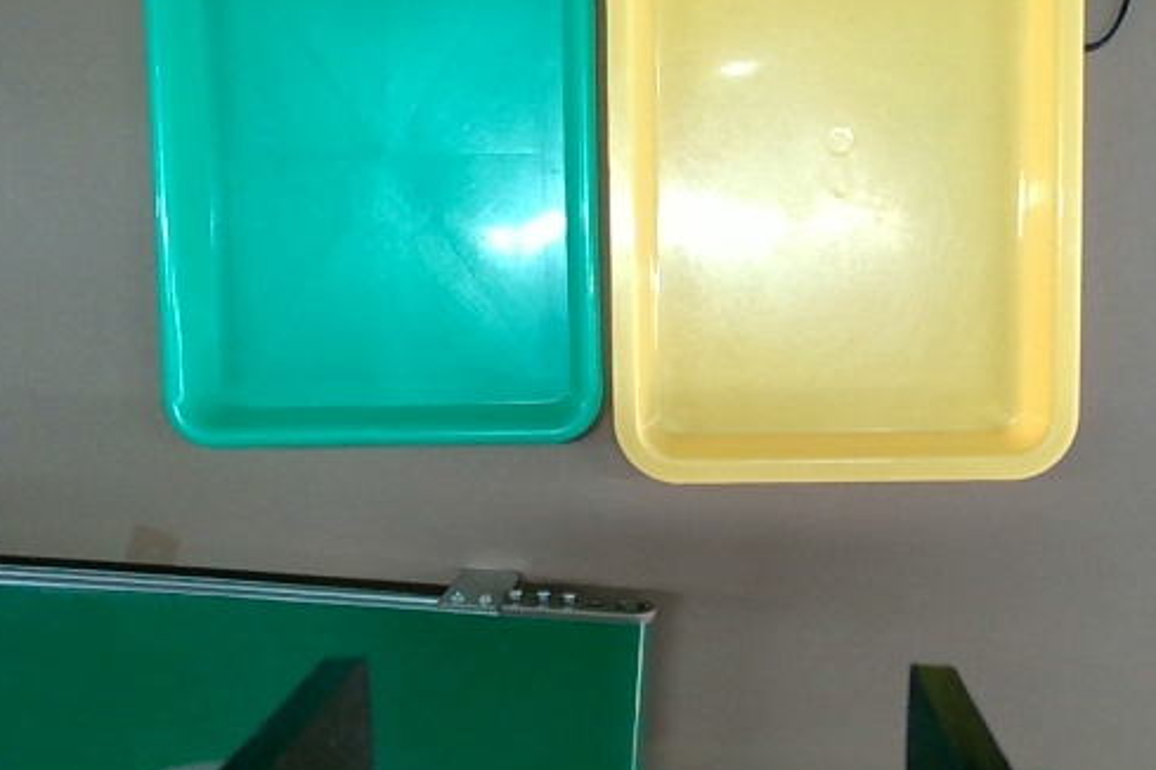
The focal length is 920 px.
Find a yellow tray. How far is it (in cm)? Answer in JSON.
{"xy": [847, 60], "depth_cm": 53.4}
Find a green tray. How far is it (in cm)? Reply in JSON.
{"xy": [374, 12], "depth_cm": 53.4}
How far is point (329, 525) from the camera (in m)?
0.552
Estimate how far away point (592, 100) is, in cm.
51.6
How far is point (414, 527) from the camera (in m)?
0.552
